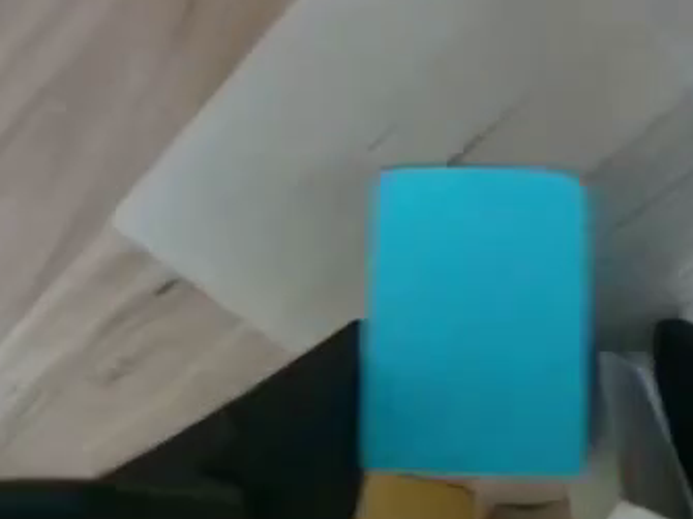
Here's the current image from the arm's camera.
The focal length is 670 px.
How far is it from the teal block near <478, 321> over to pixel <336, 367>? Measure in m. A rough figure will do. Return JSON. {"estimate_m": 0.02}
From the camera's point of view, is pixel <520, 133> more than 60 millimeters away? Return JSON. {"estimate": true}
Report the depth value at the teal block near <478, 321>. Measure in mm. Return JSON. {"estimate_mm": 91}
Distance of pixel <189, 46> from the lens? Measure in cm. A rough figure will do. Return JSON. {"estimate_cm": 9}
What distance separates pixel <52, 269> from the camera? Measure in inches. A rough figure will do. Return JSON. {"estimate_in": 5}
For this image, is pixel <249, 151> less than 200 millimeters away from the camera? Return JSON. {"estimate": true}
